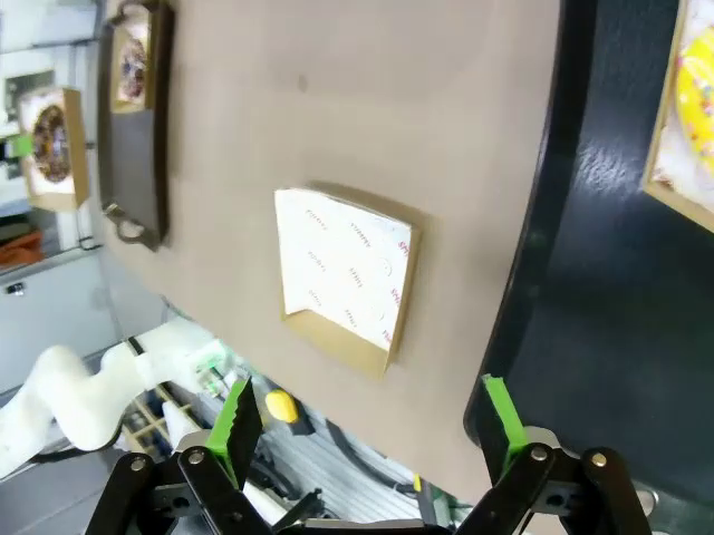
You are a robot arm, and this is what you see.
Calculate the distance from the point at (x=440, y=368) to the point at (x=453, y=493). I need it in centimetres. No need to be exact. ~15 centimetres
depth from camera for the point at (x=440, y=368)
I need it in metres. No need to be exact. That's 0.33 metres.
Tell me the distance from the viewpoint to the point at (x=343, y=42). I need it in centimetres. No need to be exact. 29 centimetres or so.
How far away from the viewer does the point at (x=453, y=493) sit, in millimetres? 362 millimetres, roughly.
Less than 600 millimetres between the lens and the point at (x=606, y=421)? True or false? True
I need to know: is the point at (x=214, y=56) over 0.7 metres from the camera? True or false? False
